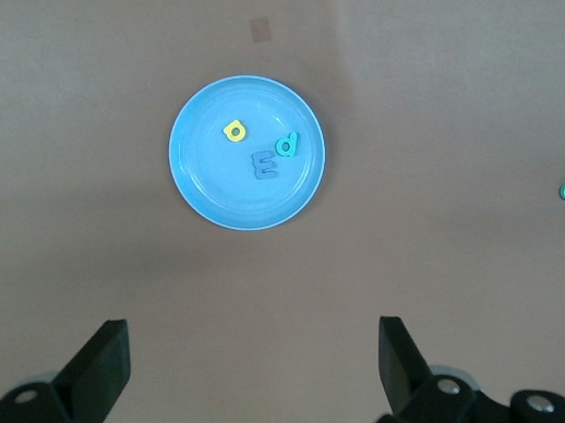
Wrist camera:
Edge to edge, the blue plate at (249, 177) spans 7.7 inches.
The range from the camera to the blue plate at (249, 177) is 22.0 inches.
